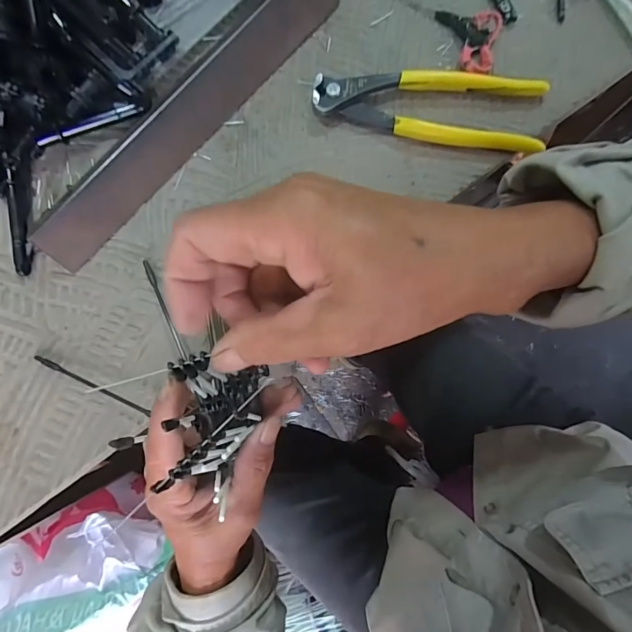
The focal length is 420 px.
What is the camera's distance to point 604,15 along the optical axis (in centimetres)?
31.9

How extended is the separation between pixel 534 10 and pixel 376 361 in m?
0.363

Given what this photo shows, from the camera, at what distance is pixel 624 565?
196 mm

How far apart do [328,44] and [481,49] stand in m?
0.113

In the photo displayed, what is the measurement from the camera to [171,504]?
216 mm

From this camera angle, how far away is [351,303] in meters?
0.139

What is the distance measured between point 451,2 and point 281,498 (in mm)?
522

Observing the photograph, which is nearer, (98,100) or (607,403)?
(98,100)

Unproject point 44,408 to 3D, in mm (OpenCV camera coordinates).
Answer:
(-187, 63, 292)

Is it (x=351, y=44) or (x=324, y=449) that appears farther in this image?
(x=324, y=449)

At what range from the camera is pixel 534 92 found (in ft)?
1.008

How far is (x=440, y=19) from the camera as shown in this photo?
1.051ft

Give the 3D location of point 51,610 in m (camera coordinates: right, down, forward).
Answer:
(-0.315, 0.350, 0.505)

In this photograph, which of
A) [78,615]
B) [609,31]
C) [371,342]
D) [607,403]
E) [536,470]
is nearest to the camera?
[371,342]

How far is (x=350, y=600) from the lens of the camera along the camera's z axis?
1.537 ft

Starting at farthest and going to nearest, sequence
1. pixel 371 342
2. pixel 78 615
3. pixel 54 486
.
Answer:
1. pixel 78 615
2. pixel 54 486
3. pixel 371 342

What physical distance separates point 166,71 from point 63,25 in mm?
68

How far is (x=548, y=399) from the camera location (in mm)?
474

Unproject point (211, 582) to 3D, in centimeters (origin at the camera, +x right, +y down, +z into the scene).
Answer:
(-6.3, 15.9, 25.4)

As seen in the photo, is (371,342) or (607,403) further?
(607,403)

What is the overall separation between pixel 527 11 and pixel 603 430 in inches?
15.61

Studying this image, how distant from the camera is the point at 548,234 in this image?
0.152 meters

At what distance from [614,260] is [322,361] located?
0.116 meters
